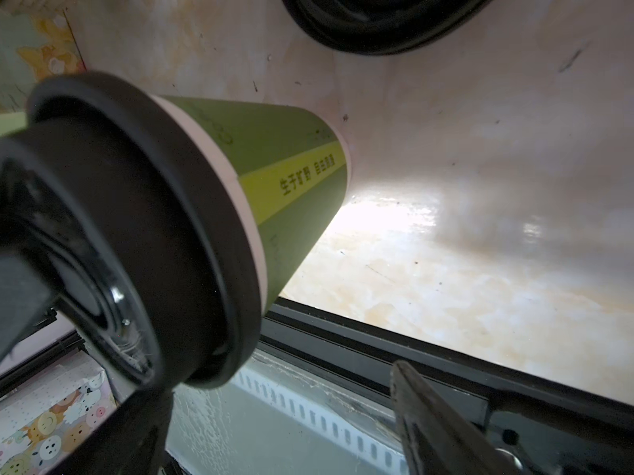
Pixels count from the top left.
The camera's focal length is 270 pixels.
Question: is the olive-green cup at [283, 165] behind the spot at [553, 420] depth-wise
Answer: nope

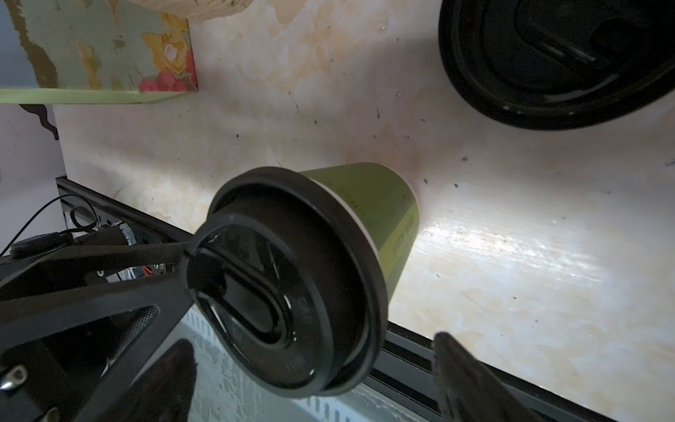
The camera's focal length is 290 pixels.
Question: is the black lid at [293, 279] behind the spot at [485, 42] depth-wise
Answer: nope

